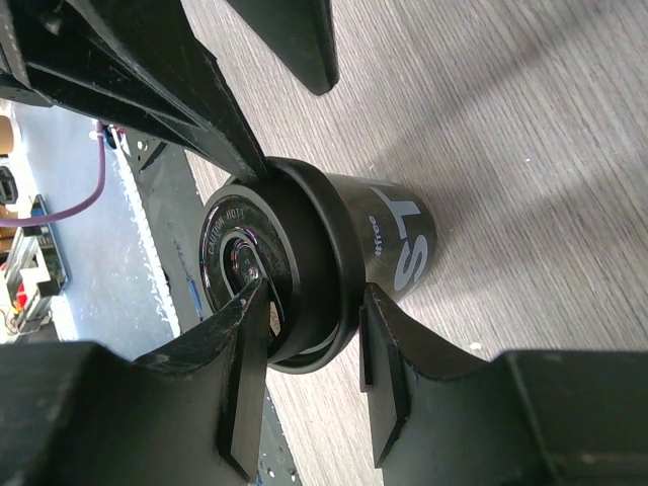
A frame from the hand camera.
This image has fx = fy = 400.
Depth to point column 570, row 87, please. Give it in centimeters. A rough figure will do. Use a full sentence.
From the lens, point column 570, row 87 is about 16 cm away.

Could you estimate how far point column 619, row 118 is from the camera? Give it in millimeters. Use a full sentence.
Point column 619, row 118 sits 155 mm from the camera.

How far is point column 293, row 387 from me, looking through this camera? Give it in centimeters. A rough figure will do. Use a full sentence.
Point column 293, row 387 appears at a camera distance of 31 cm.

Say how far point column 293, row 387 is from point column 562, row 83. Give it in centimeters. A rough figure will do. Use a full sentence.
distance from point column 293, row 387 to point column 562, row 83 is roughly 26 cm

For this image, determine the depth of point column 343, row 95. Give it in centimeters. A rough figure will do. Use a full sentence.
Point column 343, row 95 is at a depth of 24 cm.

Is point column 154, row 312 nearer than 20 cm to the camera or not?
no

